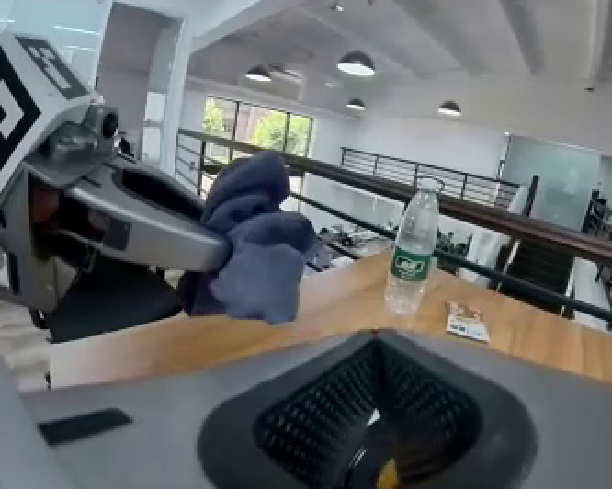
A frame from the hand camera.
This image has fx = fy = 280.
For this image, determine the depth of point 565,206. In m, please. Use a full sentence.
Point 565,206 lies at roughly 3.94 metres from the camera.

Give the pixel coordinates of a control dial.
I don't see a control dial.

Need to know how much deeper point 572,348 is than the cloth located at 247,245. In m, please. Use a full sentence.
Taking the cloth located at 247,245 as the reference, point 572,348 is farther away by 0.28 metres.

